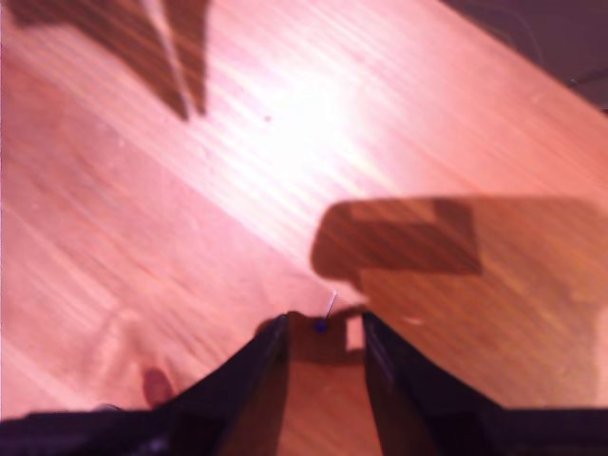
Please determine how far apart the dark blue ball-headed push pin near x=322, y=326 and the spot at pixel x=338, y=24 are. 3.5 in
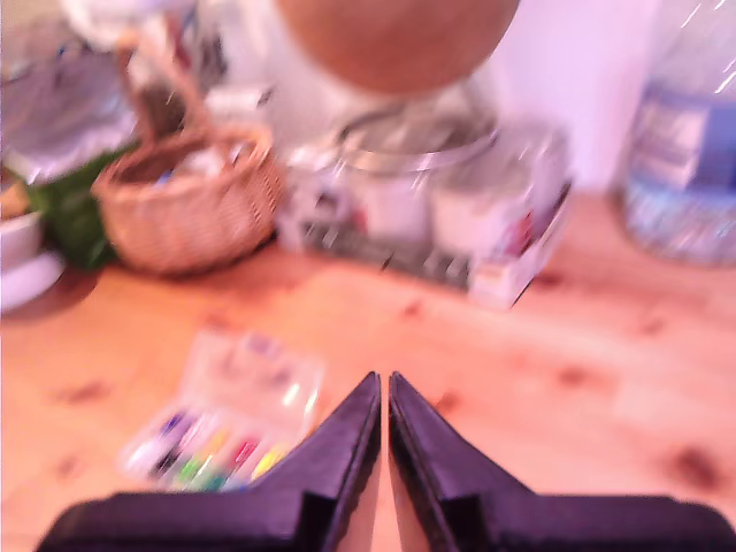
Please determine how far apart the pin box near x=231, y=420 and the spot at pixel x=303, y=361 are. 3.3 in
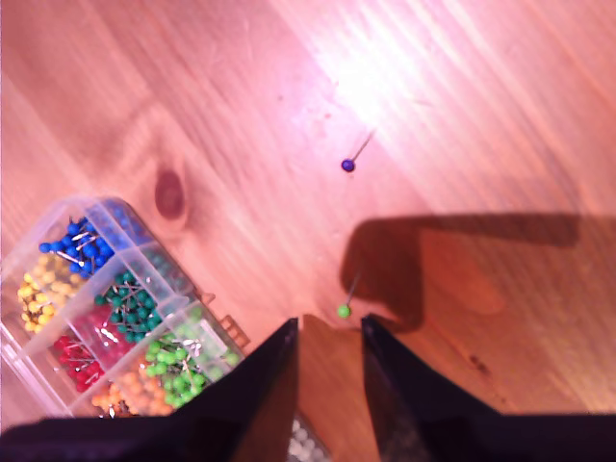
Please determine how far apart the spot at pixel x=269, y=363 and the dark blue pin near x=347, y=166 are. 2.3 in
